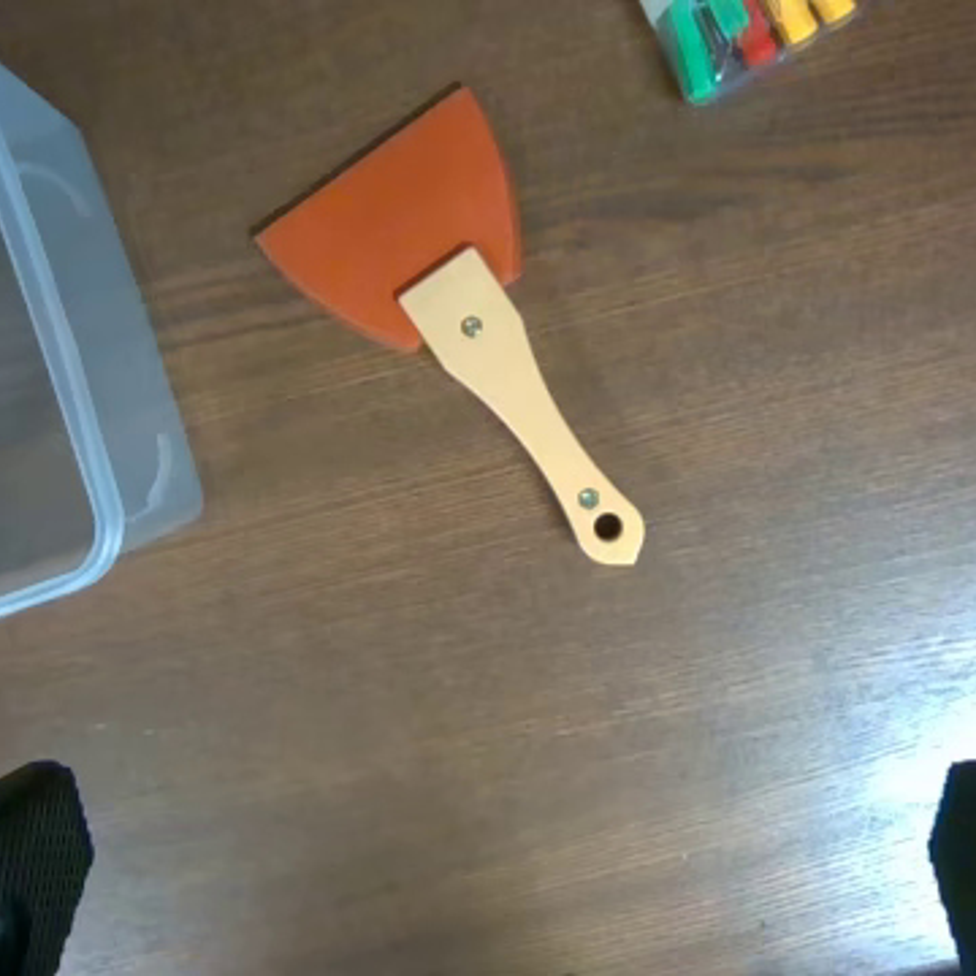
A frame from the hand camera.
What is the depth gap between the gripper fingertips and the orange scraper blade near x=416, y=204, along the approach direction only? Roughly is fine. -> 27 centimeters
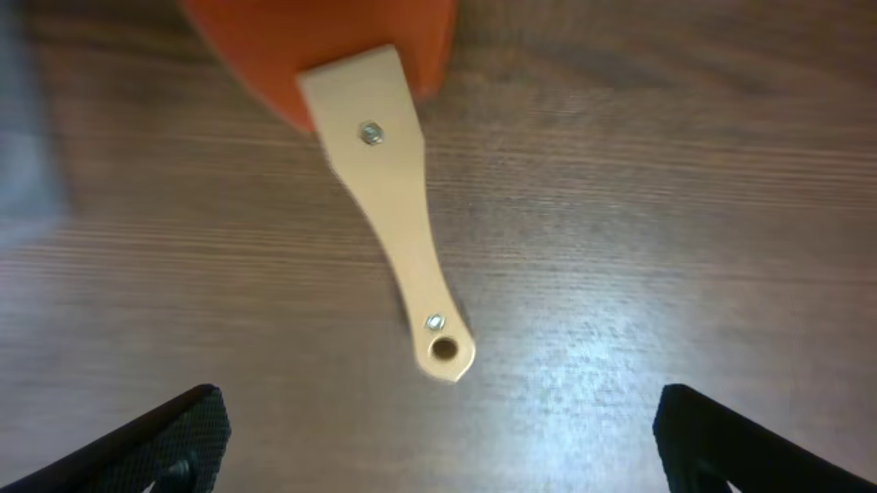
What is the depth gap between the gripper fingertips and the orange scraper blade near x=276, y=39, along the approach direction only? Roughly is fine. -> 9 centimeters
